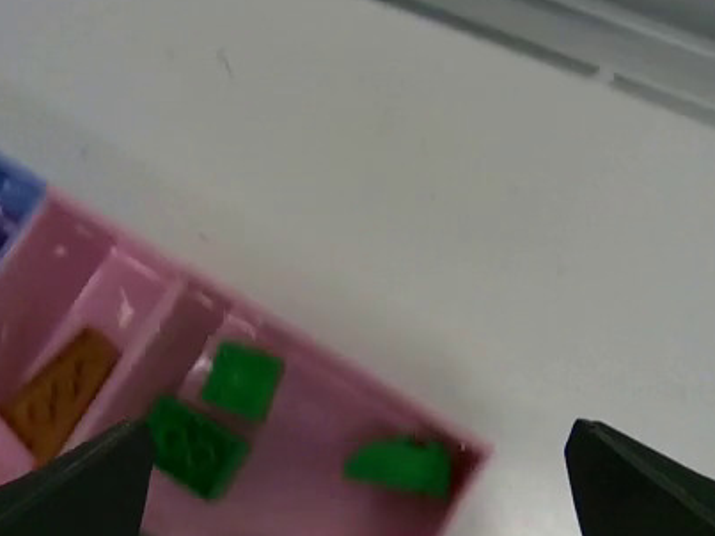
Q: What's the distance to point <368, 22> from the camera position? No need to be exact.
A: That's 16 inches.
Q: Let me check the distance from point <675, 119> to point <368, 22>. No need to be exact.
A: 7 inches or so.
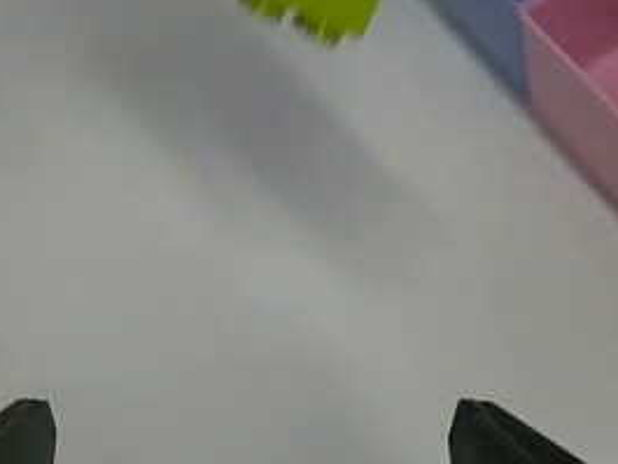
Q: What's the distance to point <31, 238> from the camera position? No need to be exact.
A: That's 19 inches.
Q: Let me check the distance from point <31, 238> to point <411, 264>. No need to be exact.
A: 8 inches or so.
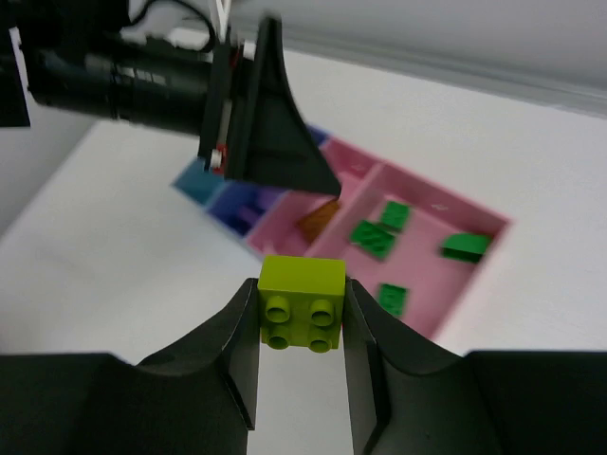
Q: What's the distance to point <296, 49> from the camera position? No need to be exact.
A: That's 26 inches.
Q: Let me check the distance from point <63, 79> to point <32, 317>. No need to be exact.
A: 19 inches or so.
